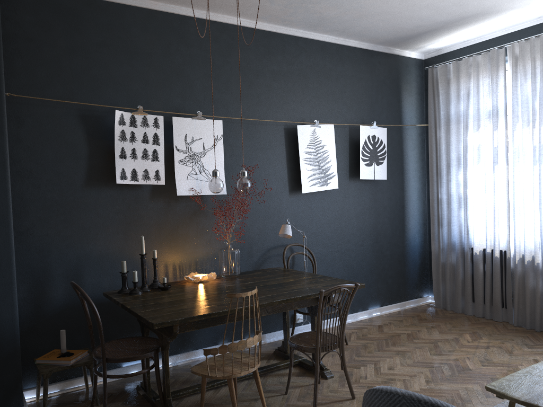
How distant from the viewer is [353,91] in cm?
504

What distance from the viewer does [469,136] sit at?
16.6ft

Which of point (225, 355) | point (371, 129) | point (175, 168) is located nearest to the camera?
point (225, 355)

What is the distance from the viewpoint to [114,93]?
3.67 meters

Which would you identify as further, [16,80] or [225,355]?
[16,80]

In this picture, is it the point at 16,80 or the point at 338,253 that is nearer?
the point at 16,80

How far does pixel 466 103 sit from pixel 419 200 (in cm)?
124

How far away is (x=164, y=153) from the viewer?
390cm

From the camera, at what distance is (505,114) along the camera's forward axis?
4.65 m

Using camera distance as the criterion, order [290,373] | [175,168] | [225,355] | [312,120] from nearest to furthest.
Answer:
[225,355], [290,373], [175,168], [312,120]

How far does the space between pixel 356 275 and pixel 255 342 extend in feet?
8.22

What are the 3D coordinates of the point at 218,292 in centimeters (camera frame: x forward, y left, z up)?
(333, 37, -58)

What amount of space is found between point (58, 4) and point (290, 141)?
2.25 m

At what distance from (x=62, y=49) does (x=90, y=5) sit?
42 cm

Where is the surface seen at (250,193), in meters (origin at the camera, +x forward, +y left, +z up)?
(4.36, 0.19, 0.16)

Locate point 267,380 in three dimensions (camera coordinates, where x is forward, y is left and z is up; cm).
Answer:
(355, 3, -128)

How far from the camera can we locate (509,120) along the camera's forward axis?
15.2 ft

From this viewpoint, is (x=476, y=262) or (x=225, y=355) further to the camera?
(x=476, y=262)

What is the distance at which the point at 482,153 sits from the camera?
493cm

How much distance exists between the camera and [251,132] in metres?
4.35

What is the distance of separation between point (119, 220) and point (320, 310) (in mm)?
1771

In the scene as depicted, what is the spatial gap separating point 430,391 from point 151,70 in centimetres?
323

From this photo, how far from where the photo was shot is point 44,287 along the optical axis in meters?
3.42
